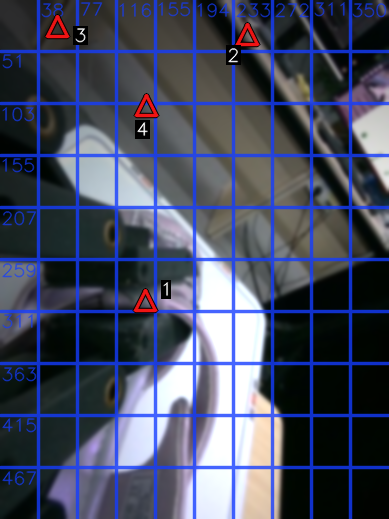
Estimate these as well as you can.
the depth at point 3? About 1.46 meters
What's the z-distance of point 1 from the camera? About 0.09 meters
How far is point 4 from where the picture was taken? About 2.11 meters
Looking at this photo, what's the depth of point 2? About 1.28 meters
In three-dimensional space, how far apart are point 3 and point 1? About 1.78 meters
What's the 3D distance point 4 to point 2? About 0.96 meters
